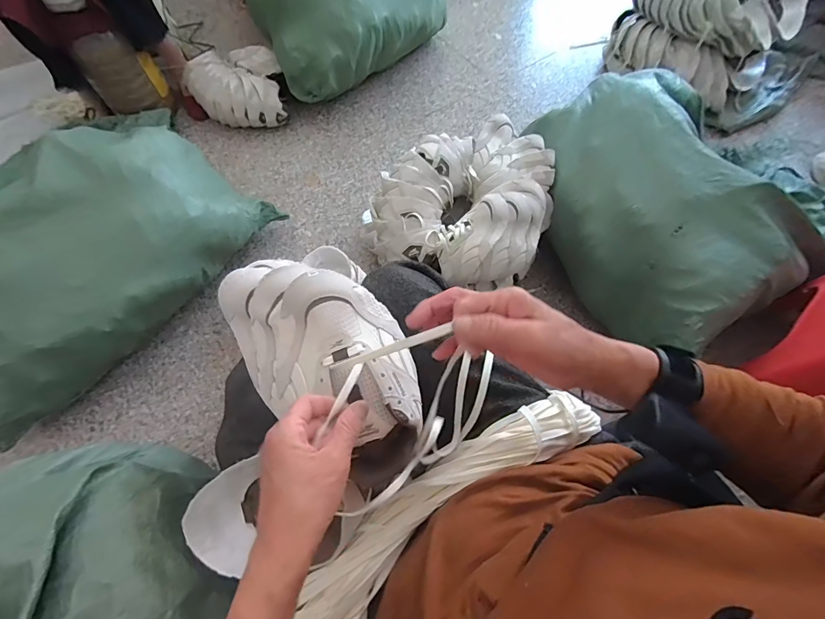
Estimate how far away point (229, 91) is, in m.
1.21
